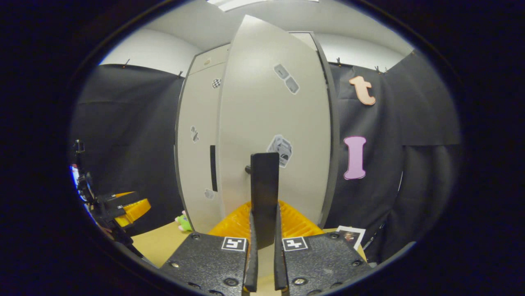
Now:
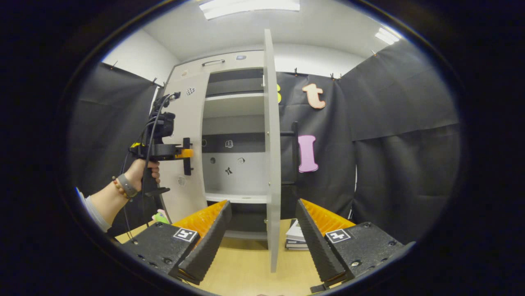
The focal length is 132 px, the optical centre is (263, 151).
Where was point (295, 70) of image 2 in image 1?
[338, 60]
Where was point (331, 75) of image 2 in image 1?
[376, 68]
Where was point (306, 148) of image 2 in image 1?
[355, 151]
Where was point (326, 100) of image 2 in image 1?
[376, 96]
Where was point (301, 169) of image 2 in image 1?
[346, 176]
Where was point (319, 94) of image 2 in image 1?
[368, 89]
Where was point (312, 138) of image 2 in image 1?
[363, 140]
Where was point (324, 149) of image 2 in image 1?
[374, 153]
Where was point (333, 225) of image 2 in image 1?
on the gripper
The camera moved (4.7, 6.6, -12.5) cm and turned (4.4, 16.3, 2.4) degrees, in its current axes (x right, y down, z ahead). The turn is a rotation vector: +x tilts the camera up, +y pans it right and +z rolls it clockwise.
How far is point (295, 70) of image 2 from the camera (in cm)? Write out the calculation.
Match in image 1: (338, 60)
Lens distortion: too large to triangulate
Estimated depth ≈ 97.7 cm
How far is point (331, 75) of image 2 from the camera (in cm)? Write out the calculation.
Match in image 1: (376, 68)
Lens distortion: too large to triangulate
Estimated depth ≈ 98.0 cm
